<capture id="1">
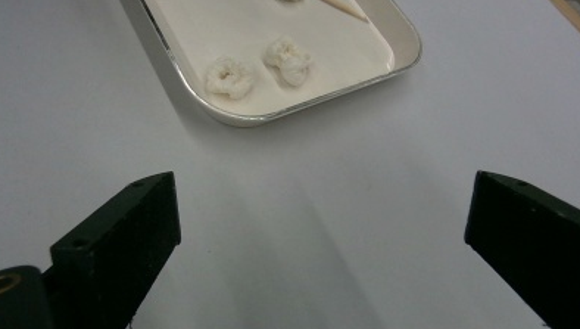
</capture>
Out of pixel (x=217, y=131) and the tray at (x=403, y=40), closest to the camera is pixel (x=217, y=131).
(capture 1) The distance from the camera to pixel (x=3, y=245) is eleven centimetres.
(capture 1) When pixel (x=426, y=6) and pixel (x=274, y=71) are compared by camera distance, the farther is pixel (x=426, y=6).
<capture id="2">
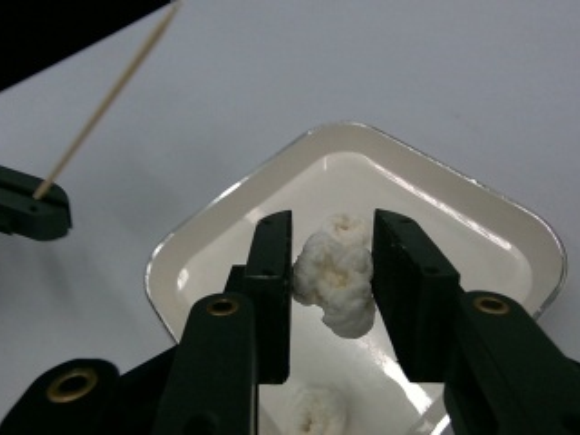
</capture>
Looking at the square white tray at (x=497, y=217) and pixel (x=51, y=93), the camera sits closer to the square white tray at (x=497, y=217).
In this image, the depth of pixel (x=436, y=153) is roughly twenty-two centimetres.
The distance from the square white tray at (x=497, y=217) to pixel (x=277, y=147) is fourteen centimetres.
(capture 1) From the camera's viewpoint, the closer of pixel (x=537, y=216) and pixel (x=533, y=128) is pixel (x=537, y=216).
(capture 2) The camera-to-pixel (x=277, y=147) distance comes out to twenty-six centimetres.
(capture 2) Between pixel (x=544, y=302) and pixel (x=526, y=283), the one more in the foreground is pixel (x=544, y=302).
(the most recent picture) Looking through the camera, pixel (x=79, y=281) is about twenty-three centimetres away.
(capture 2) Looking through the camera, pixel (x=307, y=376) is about sixteen centimetres away.
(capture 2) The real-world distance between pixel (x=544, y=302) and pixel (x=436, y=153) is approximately eleven centimetres.
